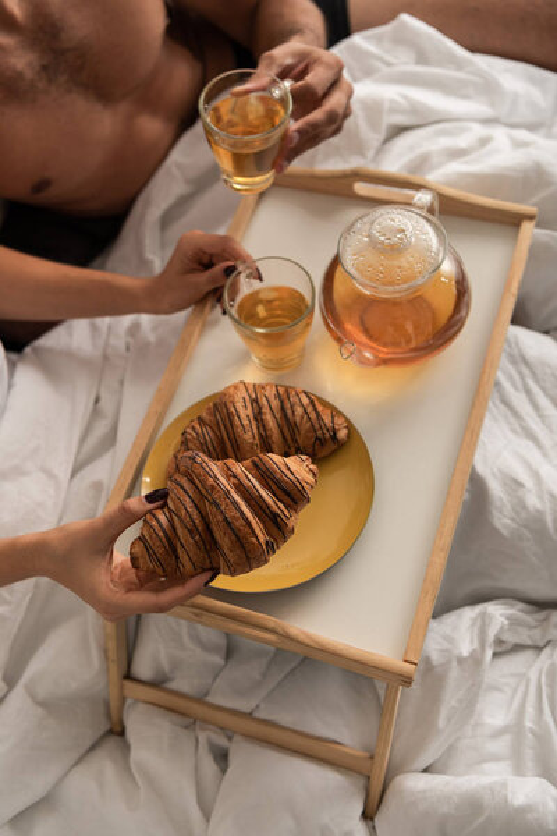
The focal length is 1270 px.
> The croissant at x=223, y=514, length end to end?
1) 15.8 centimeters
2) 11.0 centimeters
1
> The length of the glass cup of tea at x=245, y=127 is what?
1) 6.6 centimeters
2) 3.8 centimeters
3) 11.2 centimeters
3
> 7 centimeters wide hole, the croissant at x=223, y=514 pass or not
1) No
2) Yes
1
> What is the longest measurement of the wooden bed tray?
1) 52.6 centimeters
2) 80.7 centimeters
1
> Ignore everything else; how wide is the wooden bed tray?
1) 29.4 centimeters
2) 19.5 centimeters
1
